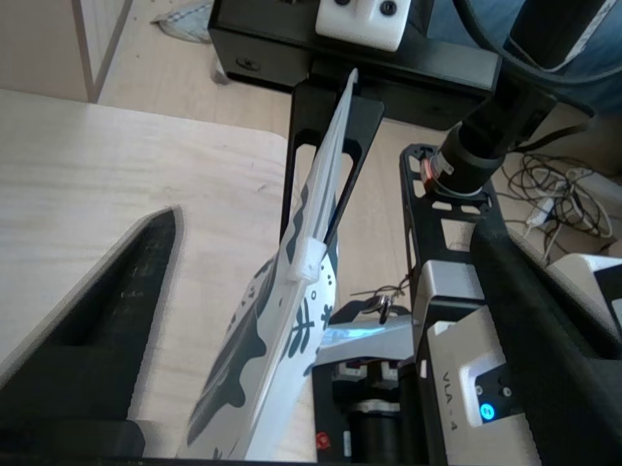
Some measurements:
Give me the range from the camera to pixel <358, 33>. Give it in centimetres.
Looks like 18.1 cm.
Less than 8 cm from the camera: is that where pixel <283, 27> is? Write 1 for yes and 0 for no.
0
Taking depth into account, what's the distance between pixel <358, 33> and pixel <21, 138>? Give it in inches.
Somewhere around 11.3 in.
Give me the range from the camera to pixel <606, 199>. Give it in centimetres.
178.7 cm.
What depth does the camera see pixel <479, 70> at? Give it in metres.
The camera is 0.188 m from pixel <479, 70>.
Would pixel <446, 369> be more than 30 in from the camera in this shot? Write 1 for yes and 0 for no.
0
